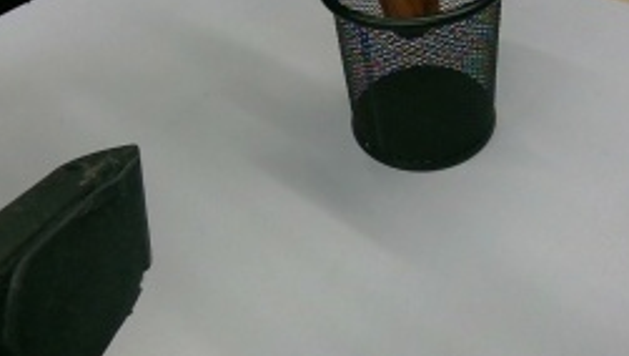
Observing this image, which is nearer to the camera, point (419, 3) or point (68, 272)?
point (68, 272)

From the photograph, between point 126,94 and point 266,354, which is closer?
point 266,354

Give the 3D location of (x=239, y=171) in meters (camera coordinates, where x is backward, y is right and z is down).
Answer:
(-0.316, -0.042, -0.004)

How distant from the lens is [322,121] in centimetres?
33.0

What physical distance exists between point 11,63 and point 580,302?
1.410ft

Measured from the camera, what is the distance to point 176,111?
1.183 feet

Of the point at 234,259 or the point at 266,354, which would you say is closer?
the point at 266,354

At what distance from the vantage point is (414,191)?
283mm

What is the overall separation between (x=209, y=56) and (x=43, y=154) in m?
0.13

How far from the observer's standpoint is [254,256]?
276 mm

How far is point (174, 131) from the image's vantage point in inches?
13.74

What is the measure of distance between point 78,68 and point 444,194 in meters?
0.29

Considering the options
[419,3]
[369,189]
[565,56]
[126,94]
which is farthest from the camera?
[126,94]

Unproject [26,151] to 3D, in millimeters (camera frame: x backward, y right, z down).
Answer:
(-362, -185, -18)

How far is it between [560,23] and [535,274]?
19.4 cm

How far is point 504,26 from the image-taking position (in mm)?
358

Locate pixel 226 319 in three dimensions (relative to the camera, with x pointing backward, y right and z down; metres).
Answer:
(-0.257, -0.039, 0.064)

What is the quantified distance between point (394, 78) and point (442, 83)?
2.2 centimetres

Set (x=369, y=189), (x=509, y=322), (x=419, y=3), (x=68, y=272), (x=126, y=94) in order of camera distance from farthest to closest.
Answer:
1. (x=126, y=94)
2. (x=369, y=189)
3. (x=419, y=3)
4. (x=509, y=322)
5. (x=68, y=272)

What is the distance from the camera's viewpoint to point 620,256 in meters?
0.24

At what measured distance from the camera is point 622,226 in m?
0.25

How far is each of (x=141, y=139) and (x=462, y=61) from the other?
0.685ft

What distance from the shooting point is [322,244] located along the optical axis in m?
0.27
